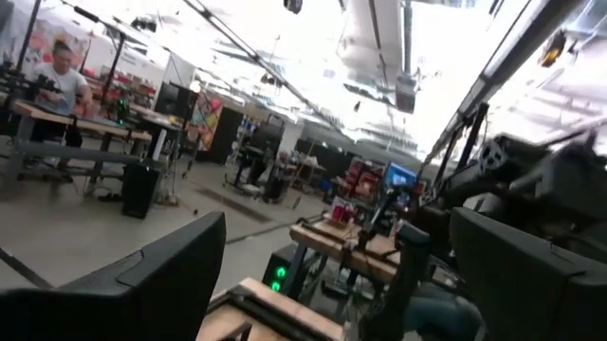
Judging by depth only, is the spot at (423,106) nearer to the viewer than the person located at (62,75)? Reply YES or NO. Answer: NO
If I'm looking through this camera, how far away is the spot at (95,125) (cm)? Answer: 311 cm.
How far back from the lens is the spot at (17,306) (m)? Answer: It's about 0.04 m away.
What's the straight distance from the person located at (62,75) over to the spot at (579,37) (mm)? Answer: I get 4809 mm.
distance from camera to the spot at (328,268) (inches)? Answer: 118 in.
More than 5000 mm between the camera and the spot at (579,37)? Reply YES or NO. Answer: NO
